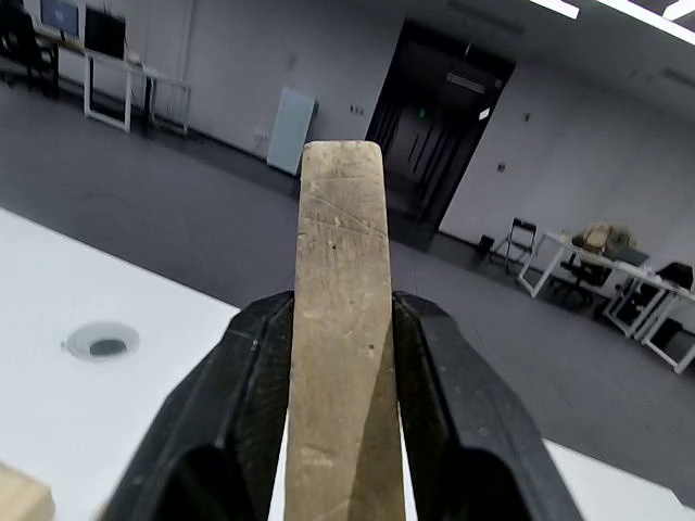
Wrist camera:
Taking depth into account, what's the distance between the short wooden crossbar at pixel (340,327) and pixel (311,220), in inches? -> 1.4
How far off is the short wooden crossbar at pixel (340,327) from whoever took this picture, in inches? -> 3.5
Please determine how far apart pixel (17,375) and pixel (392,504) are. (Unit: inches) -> 13.4
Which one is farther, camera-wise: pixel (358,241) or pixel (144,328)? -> pixel (144,328)
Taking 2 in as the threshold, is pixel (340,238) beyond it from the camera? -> Yes
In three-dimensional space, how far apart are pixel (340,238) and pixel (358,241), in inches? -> 0.2
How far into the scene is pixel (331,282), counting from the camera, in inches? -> 3.8
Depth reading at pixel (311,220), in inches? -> 4.1
